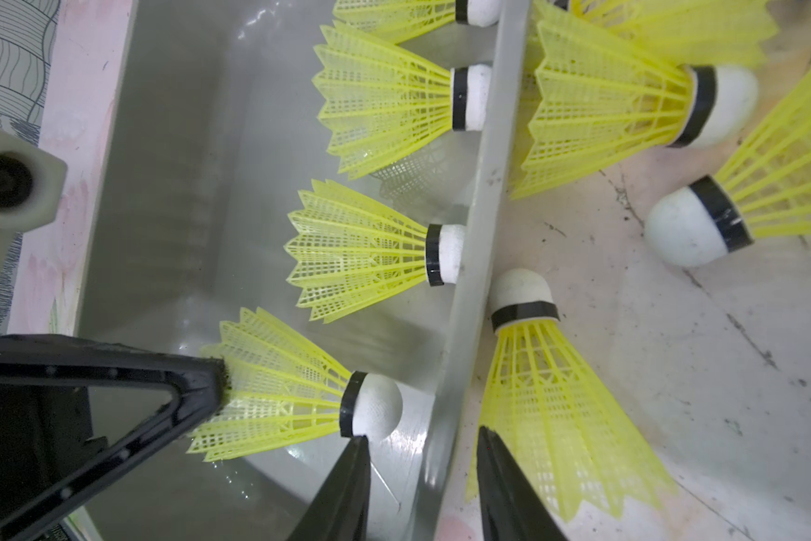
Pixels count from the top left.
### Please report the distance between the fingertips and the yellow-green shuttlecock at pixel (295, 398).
5.9 cm.

